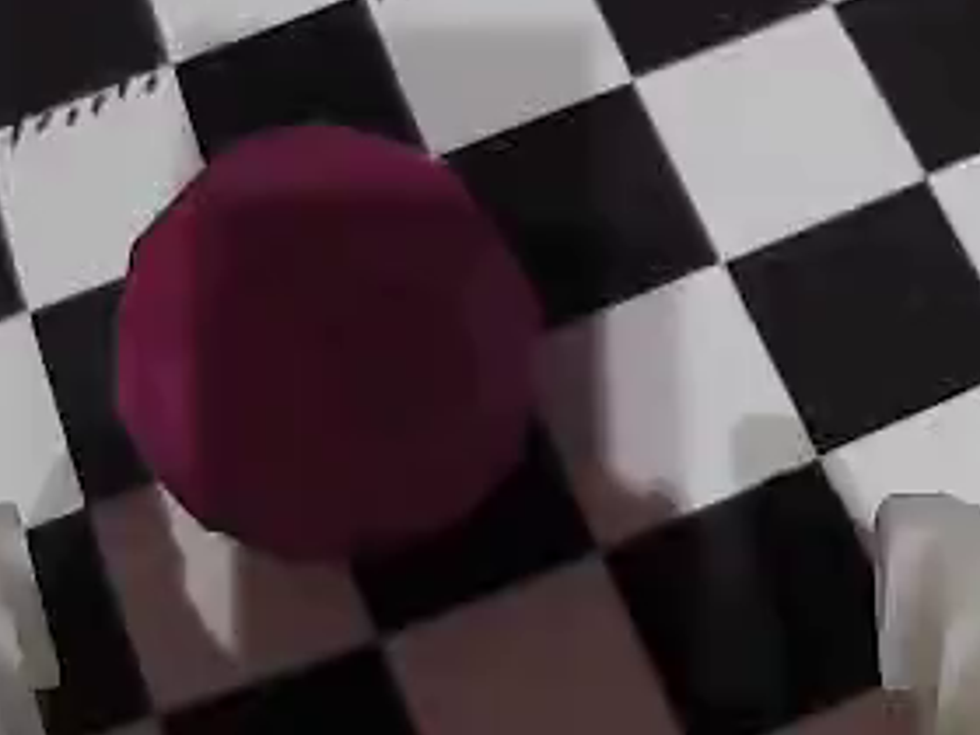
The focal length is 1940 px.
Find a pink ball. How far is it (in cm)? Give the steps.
Location: (330, 327)
Edges: (316, 559), (339, 132)
Apparent span = √((339 − 316)² + (559 − 132)²) = 428 px
Real span ≈ 3.2 cm
Distance = focal length × real span / apparent span = 1940 × 3.2 / 428 = 14.5 cm
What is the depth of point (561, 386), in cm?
16.5
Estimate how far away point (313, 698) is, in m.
0.153
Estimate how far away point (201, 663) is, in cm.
15.3
